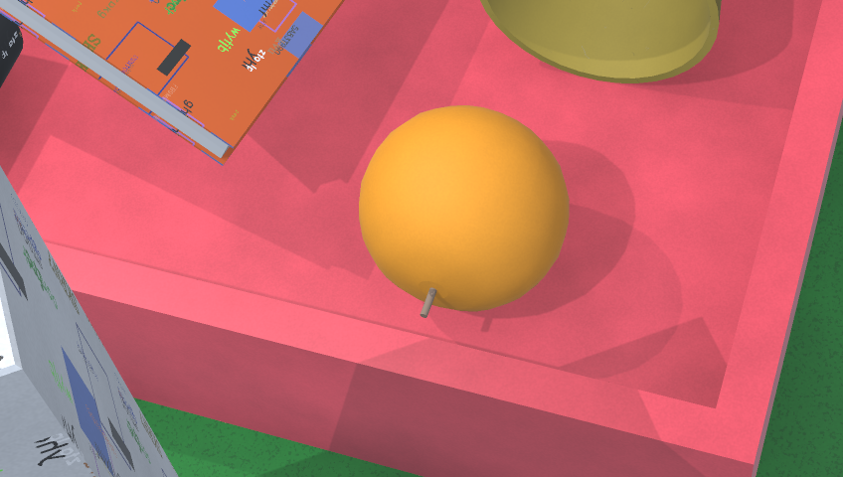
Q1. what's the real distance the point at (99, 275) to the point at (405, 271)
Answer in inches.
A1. 3.9

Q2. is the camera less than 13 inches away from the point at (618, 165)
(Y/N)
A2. N

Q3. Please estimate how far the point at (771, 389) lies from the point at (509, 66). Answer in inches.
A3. 8.1

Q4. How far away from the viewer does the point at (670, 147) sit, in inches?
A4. 22.8

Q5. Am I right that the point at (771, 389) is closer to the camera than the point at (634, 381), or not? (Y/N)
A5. Y

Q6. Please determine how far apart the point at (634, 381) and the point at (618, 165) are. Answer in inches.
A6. 3.5

